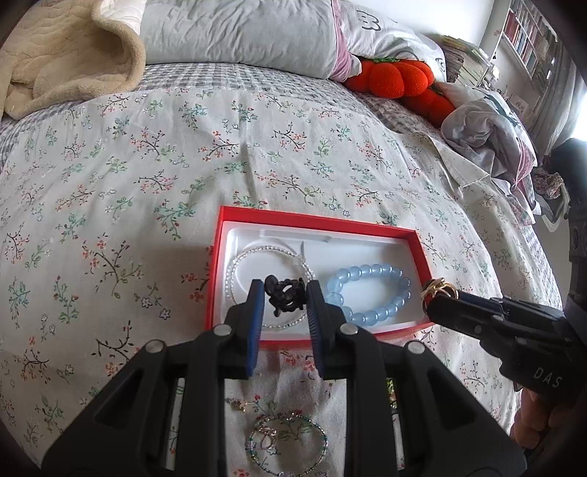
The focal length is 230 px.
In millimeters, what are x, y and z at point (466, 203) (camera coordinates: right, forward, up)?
(401, 376, 61)

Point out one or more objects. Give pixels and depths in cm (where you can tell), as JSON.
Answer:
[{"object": "small earring", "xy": [239, 403], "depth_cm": 12.8}, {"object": "gold ring", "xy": [438, 289]}, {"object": "thin beaded bracelet", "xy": [286, 445]}, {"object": "beige blanket", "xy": [55, 55]}, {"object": "clear bead bracelet", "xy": [234, 267]}, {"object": "black tangled ornament", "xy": [284, 295], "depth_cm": 12.6}]

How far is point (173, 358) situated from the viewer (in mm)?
65

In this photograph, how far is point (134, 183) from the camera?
0.741ft

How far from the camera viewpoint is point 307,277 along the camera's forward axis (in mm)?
161

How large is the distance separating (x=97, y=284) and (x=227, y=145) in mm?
242

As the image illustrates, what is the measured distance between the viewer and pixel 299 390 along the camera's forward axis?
0.139 metres

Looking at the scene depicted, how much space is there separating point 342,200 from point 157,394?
0.856 feet

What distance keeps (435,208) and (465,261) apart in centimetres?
10.4

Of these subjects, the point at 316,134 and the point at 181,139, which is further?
the point at 316,134

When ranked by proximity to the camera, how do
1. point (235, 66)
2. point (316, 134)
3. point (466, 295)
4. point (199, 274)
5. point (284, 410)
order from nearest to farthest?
point (466, 295) → point (284, 410) → point (199, 274) → point (316, 134) → point (235, 66)

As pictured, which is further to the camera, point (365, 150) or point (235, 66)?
point (235, 66)

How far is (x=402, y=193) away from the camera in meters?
0.323

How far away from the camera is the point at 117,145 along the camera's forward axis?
0.258 meters

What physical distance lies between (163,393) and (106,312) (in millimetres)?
134

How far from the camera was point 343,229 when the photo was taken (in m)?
0.181

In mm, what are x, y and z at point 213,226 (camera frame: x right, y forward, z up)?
(-65, 204, 4)

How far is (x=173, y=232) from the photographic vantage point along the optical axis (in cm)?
19.0
